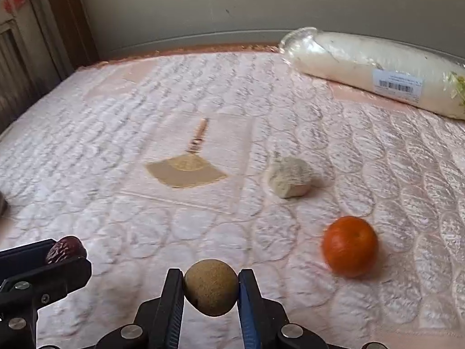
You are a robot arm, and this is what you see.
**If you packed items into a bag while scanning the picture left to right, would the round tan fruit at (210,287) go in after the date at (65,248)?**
yes

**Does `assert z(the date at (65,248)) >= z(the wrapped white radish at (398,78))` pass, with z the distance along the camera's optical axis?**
no

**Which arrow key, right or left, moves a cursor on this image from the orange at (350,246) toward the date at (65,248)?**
left

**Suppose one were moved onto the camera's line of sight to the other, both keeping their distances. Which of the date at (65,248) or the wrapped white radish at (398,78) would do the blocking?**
the date

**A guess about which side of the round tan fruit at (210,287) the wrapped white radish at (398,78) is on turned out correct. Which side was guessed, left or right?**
right

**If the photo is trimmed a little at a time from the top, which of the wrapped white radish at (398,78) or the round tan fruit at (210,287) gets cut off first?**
the wrapped white radish

